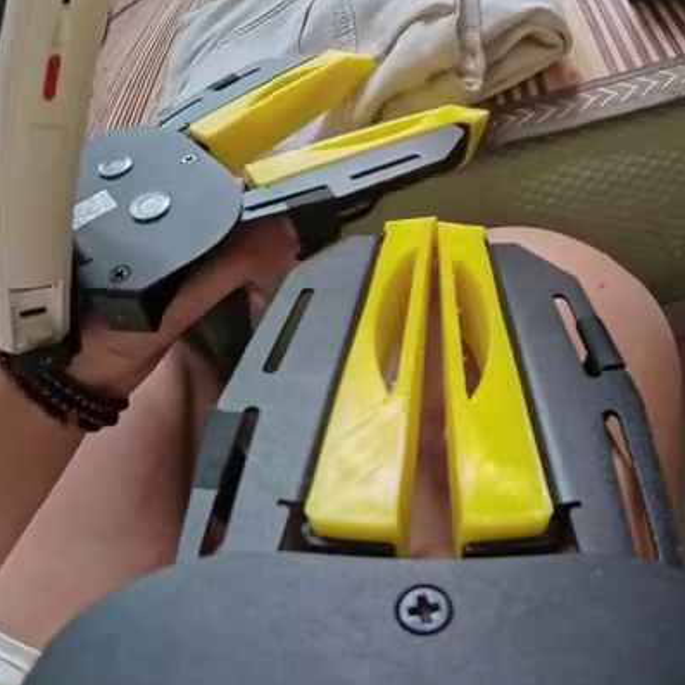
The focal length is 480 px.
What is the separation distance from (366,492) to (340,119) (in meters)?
0.275

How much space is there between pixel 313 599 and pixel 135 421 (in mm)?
363

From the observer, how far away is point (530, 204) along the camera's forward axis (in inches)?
11.64

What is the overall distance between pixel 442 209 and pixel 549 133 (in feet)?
0.300

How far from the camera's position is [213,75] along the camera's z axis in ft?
1.391

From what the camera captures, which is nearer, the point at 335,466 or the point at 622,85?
the point at 335,466

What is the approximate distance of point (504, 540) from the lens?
6.5cm

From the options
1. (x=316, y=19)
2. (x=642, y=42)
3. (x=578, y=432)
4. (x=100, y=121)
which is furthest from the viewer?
(x=100, y=121)

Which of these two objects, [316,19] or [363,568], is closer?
[363,568]

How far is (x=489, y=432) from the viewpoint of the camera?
0.241 feet

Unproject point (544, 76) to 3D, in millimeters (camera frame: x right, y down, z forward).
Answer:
(139, -186, 286)

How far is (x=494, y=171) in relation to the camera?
0.300m

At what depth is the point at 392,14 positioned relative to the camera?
0.291 metres

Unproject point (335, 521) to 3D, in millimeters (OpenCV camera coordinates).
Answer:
(-2, 26, 69)

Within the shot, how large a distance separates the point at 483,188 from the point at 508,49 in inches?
4.06

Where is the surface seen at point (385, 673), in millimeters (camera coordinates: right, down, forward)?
(3, 37, 48)

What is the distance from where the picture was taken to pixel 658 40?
23.9cm

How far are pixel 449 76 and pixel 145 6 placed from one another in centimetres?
92.5

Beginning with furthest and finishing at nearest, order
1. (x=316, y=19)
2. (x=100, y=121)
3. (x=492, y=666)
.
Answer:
(x=100, y=121) → (x=316, y=19) → (x=492, y=666)

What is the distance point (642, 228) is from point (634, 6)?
17.6 cm

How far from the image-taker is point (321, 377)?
0.084 meters

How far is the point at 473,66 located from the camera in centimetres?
26.2

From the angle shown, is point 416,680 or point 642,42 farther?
point 642,42
